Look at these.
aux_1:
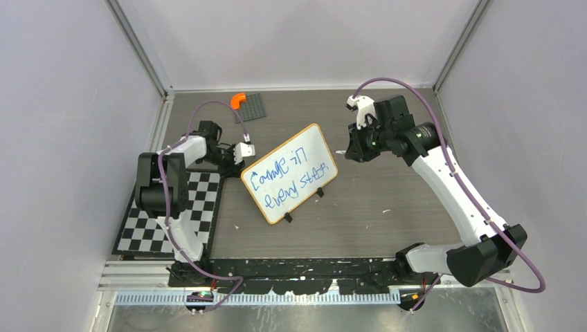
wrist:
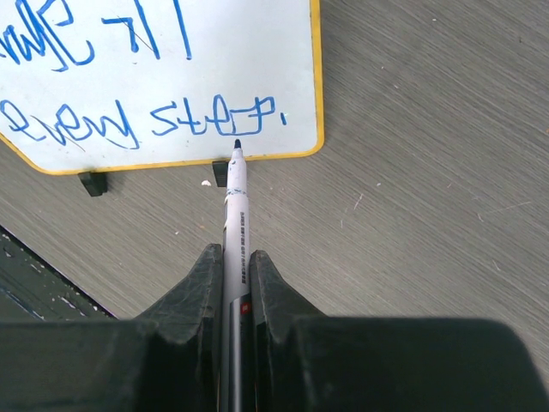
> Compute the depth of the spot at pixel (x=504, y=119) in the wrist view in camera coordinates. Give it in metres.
0.345 m.
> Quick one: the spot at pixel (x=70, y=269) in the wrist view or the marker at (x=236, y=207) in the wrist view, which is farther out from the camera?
The spot at pixel (x=70, y=269) in the wrist view.
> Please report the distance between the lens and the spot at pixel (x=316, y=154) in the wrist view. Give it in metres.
0.367 m.
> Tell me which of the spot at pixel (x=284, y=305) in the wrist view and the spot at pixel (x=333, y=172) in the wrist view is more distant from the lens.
The spot at pixel (x=333, y=172) in the wrist view.
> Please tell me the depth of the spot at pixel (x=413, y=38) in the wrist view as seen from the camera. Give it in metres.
0.346 m.
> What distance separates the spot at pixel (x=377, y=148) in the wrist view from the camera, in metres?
0.360 m.
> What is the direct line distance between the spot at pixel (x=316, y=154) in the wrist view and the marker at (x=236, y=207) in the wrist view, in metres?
0.235 m.
